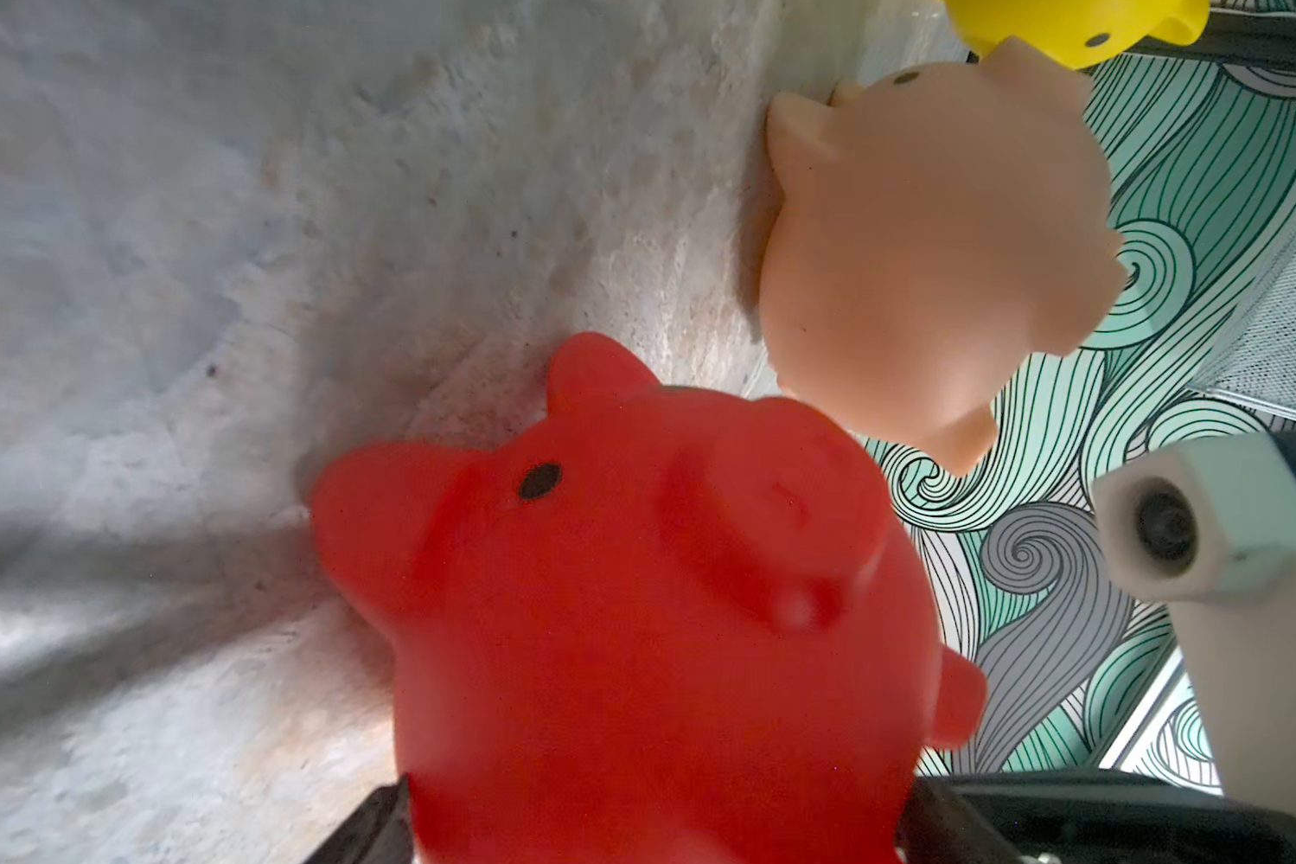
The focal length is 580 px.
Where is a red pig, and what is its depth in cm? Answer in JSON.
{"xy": [681, 679], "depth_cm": 7.7}
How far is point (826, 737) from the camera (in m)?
0.08
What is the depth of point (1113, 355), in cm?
67.8
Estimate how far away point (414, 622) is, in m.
0.09
